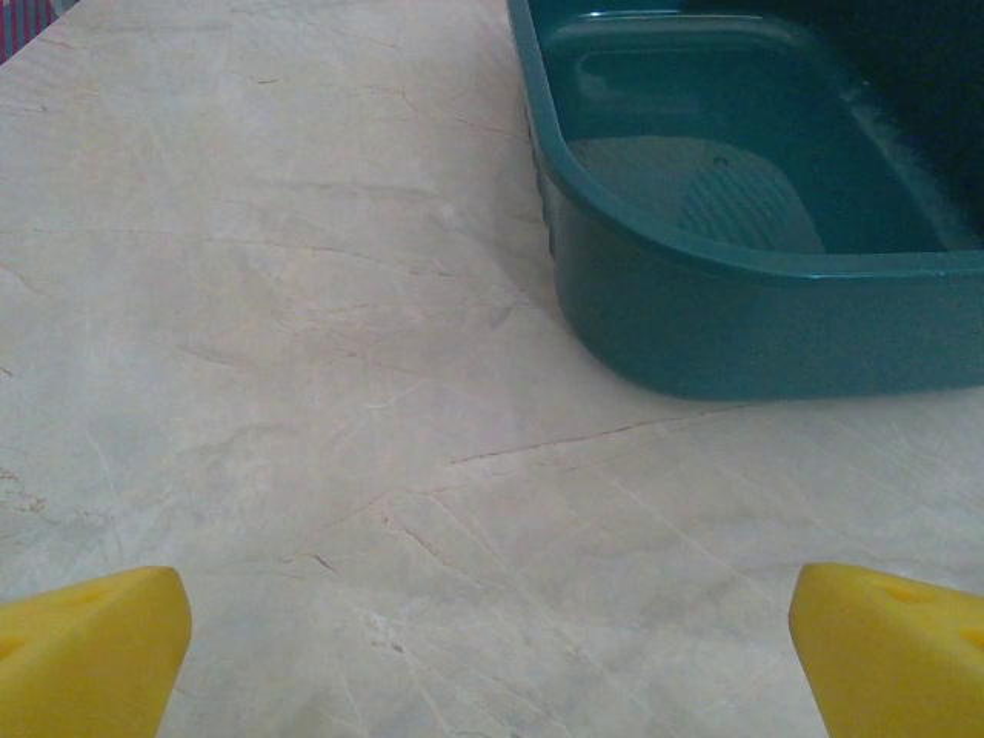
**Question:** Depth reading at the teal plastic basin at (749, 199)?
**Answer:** Looks like 22.0 centimetres.

